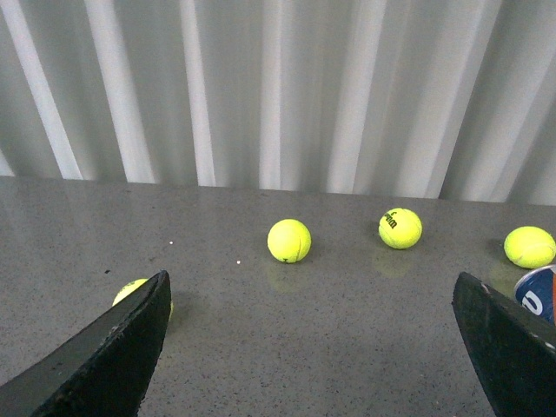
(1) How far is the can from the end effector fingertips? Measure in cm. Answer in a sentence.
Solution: Measured at the fingertips, my distance to the can is 41.2 cm.
